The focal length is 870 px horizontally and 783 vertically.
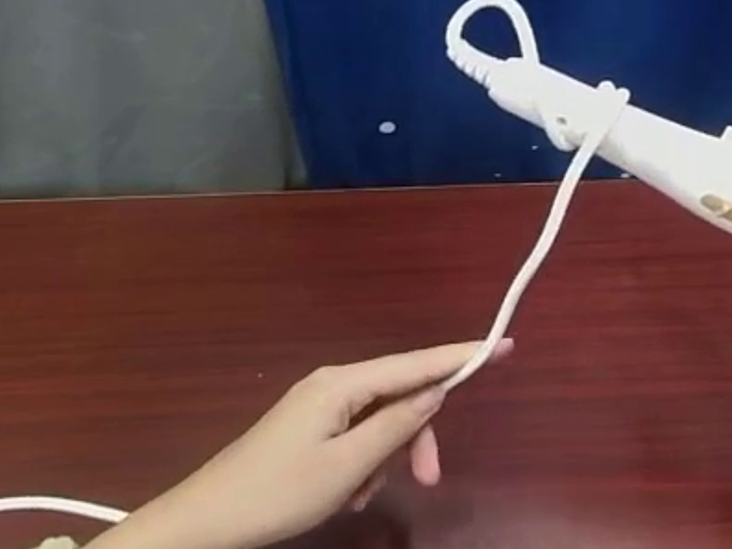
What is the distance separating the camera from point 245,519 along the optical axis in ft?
1.10

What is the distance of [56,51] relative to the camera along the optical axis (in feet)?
1.95

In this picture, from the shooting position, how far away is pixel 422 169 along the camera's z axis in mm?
652

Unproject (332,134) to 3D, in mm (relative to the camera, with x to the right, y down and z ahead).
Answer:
(-23, -112, 622)

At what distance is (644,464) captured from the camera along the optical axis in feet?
1.54

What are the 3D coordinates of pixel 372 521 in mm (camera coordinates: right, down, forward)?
(5, 138, 463)

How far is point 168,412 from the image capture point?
1.691 feet

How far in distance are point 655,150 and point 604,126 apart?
2.5cm

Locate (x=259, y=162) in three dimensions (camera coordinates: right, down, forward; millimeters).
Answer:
(-79, -94, 657)

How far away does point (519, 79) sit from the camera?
32.7 centimetres

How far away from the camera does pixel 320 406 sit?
0.36m

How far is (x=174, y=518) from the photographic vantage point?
1.091ft

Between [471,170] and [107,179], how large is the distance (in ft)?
0.91

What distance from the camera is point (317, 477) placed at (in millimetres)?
352
